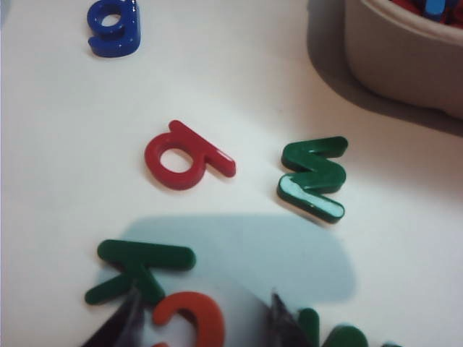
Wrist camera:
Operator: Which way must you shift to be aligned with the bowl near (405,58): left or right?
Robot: Right, judging by the image.
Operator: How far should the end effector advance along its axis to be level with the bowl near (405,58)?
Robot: Roughly 45 millimetres ahead of the tips.
